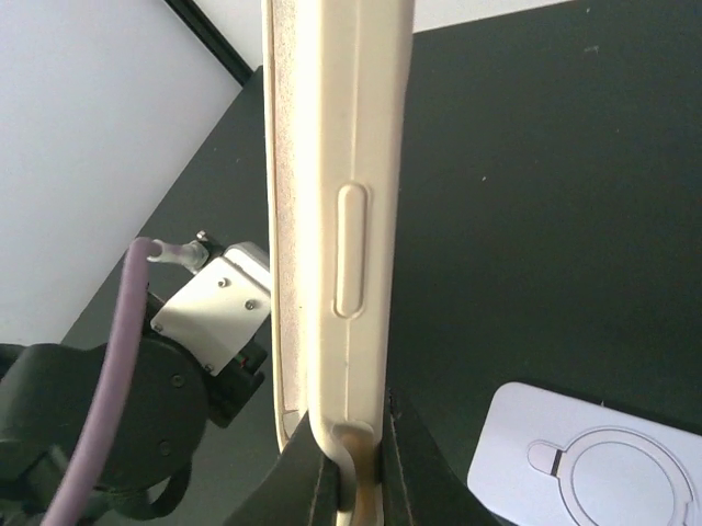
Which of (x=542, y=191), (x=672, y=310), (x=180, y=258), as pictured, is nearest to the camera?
(x=180, y=258)

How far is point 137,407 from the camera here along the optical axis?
0.537 ft

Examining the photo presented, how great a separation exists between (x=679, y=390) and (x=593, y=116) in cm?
22.4

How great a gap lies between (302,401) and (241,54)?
0.854 m

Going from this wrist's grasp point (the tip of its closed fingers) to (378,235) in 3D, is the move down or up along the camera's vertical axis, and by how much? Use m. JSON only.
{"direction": "up", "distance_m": 0.037}

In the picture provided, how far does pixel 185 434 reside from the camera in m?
0.170

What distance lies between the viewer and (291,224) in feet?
0.397

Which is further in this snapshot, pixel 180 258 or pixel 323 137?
pixel 180 258

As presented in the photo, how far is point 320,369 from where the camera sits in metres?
0.060

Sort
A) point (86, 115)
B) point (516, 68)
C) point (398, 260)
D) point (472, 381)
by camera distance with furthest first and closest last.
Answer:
point (86, 115)
point (516, 68)
point (398, 260)
point (472, 381)

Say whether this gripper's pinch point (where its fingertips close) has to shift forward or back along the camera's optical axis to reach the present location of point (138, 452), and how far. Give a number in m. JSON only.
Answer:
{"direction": "forward", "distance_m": 0.061}

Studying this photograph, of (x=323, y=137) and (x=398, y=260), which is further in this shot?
(x=398, y=260)

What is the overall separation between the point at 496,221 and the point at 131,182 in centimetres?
67.7

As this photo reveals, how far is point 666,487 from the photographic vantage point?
0.674 ft

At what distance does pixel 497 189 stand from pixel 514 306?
11.2 centimetres

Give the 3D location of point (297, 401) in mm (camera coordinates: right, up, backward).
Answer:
(-15, -43, -136)

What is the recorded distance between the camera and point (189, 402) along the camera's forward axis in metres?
0.177

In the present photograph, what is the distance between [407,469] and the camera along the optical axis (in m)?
0.060

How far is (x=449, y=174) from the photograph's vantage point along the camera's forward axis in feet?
1.320

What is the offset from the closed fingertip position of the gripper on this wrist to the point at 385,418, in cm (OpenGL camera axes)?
(0.4, 0.6, 2.0)

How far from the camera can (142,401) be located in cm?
16.6

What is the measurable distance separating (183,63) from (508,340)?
0.775m

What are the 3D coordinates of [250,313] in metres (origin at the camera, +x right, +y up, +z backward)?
(-0.053, -0.027, -0.238)

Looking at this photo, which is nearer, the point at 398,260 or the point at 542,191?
the point at 542,191

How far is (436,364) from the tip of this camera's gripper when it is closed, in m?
0.229

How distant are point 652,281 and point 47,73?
32.35 inches

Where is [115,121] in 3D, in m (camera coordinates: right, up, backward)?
(-0.400, 0.248, -0.736)
